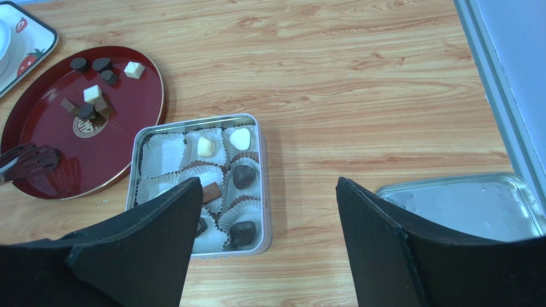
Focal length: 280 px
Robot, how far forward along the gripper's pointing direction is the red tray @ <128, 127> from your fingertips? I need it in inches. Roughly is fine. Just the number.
10

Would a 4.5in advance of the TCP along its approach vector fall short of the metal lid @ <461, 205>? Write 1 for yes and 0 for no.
0

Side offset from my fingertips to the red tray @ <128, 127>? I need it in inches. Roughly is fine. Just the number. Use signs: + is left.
+10

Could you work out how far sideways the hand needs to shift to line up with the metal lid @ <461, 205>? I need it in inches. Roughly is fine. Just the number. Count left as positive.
-10

